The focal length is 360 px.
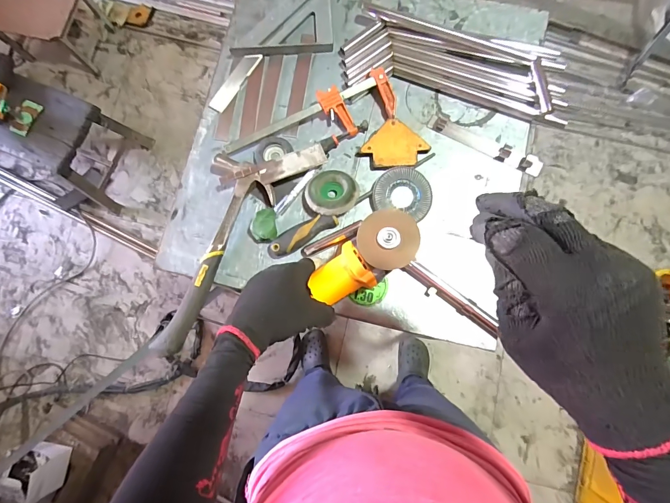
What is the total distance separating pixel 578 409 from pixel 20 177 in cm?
213.7

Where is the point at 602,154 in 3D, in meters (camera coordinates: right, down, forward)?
(1.141, -0.415, 1.524)

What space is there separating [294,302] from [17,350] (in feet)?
5.441

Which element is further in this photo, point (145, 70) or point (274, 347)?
point (145, 70)

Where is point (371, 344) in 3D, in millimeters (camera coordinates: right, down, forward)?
(142, 362, 1387)

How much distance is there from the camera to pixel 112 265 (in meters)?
1.495

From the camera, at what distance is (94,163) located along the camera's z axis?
158.2 centimetres

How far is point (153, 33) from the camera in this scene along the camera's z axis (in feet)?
5.651

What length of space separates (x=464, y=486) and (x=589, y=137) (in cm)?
173.6

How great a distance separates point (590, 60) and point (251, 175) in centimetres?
180.4

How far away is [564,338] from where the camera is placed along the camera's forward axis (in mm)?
208

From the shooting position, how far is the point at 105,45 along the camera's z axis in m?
1.713

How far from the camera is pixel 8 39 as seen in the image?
5.287ft

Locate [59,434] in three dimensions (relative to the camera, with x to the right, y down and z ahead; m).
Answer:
(-0.999, 0.664, 1.293)

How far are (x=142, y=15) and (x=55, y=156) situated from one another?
0.980 m

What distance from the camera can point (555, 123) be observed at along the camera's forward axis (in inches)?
22.65

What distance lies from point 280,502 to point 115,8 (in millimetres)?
2173

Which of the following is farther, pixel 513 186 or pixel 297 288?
pixel 513 186

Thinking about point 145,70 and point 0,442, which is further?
point 145,70

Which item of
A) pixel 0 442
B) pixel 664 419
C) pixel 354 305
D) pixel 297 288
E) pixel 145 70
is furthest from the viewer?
pixel 145 70

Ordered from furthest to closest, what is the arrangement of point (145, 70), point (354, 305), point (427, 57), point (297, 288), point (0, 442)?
point (145, 70)
point (0, 442)
point (427, 57)
point (354, 305)
point (297, 288)

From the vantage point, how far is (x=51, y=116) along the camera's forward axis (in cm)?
115.5

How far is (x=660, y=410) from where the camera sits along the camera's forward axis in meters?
0.213
